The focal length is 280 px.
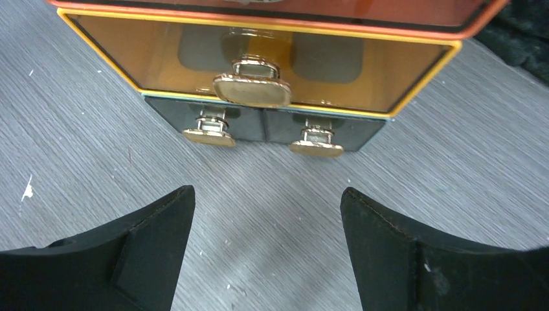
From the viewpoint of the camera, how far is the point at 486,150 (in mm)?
242

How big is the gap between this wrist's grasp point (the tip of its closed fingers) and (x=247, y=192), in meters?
0.092

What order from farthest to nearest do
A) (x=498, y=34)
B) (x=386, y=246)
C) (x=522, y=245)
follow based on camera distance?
1. (x=498, y=34)
2. (x=522, y=245)
3. (x=386, y=246)

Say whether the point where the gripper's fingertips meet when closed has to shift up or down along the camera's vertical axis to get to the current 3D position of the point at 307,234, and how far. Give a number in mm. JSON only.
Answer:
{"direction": "down", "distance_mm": 44}

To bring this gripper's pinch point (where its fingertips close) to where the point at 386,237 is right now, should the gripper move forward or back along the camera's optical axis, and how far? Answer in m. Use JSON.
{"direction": "back", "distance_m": 0.058}

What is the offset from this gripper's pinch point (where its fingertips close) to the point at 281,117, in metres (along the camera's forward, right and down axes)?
(0.038, 0.010, -0.046)

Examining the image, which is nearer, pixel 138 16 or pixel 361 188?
pixel 138 16

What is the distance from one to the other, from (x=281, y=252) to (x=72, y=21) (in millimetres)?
195

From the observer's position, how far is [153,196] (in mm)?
241

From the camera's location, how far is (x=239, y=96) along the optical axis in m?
0.139

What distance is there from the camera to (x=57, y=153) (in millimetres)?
254

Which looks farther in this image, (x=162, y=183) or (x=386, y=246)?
(x=162, y=183)

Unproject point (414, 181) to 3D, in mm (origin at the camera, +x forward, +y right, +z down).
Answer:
(237, 122, 19)

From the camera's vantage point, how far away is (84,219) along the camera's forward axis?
0.779 feet

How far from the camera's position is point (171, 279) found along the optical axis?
0.116 metres

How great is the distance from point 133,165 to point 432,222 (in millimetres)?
260

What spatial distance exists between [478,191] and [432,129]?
0.207 ft

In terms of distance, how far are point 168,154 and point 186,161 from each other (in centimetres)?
1.9

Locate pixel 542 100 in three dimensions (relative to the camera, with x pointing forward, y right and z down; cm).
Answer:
(25.3, 24.7, -5.4)

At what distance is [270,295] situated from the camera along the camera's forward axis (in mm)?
218

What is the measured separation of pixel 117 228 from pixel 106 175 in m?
0.186

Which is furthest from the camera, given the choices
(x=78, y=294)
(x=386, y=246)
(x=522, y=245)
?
(x=522, y=245)

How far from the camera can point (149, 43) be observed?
5.10 inches

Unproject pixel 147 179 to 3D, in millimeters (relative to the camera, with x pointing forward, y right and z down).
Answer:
(245, -109, 18)

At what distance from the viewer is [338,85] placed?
0.145m

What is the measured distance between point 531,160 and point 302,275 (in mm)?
220

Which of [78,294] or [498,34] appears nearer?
[78,294]
